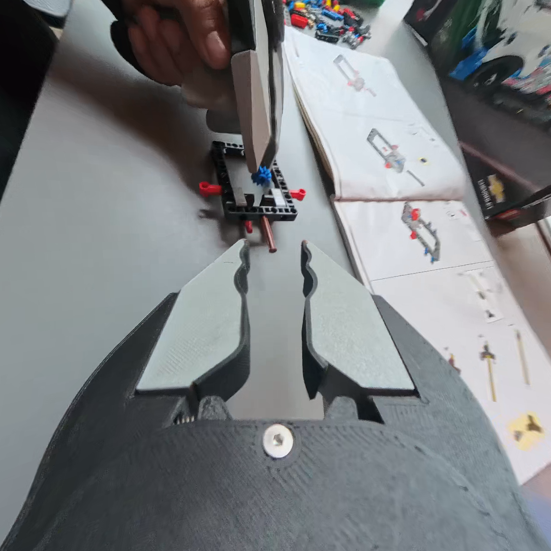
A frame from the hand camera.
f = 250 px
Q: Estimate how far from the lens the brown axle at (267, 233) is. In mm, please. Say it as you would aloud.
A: one hundred seventy-nine millimetres
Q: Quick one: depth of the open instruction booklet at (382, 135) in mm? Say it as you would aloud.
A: three hundred four millimetres
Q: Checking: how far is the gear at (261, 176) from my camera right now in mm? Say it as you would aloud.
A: one hundred sixty-eight millimetres
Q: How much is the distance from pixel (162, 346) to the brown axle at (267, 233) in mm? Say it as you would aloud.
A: one hundred nineteen millimetres
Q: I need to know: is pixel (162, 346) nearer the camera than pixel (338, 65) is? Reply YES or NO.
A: YES
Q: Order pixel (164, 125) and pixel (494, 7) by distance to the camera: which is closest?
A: pixel (164, 125)
